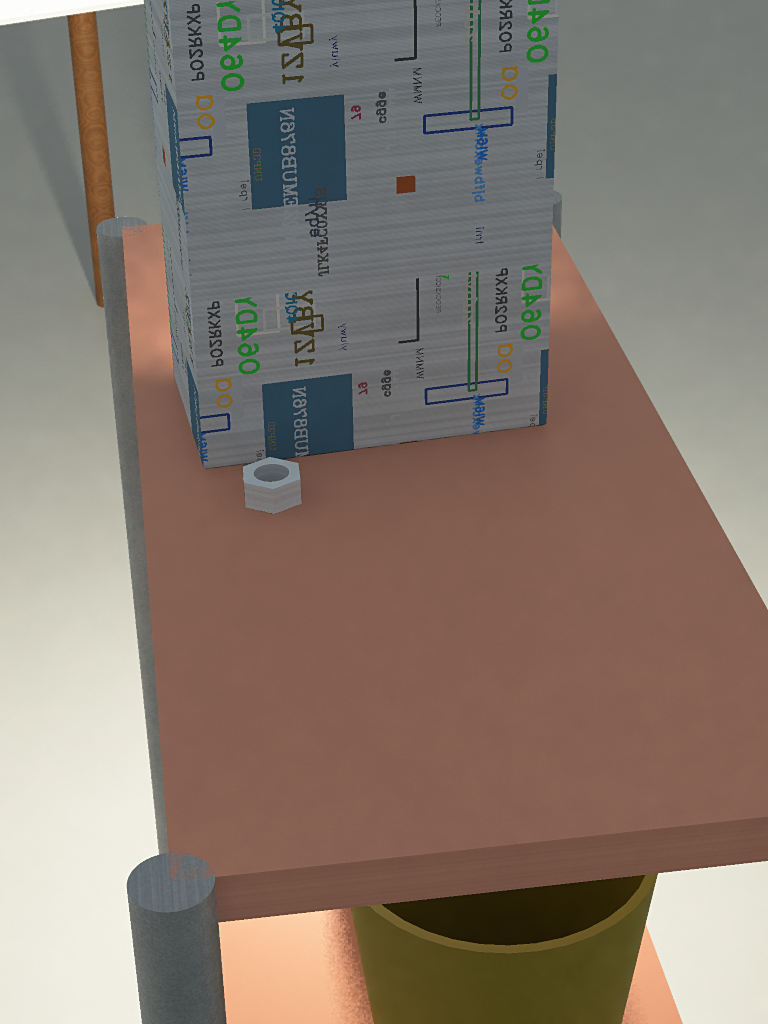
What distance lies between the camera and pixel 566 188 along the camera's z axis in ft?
7.557

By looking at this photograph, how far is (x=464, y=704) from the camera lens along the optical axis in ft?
1.571

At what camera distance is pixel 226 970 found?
667mm

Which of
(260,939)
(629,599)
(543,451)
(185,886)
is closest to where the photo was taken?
(185,886)

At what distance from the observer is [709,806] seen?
0.444 metres

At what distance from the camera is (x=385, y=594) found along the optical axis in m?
0.521

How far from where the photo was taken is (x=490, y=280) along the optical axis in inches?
22.41

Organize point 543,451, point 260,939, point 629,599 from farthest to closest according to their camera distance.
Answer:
point 260,939 → point 543,451 → point 629,599

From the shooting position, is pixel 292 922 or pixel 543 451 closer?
pixel 543 451

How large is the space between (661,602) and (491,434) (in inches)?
3.99

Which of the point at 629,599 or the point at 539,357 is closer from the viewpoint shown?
the point at 629,599

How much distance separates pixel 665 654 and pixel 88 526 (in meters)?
1.217

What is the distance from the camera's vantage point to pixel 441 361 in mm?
579

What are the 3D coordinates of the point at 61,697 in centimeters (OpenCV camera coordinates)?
(-24.1, 13.9, 146.0)

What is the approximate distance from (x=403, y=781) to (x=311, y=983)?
9.07 inches

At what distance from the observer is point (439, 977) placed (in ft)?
1.733

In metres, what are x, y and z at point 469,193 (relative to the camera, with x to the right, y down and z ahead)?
(0.024, -0.090, 0.554)

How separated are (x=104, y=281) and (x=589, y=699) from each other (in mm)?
335

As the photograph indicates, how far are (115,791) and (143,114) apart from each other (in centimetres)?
138.6

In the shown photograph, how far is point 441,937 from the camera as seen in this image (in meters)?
0.521

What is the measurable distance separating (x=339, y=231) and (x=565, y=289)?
15.4 centimetres

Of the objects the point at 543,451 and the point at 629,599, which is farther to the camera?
the point at 543,451

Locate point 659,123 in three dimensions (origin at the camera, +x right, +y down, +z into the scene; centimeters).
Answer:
(35.1, -49.4, 248.5)
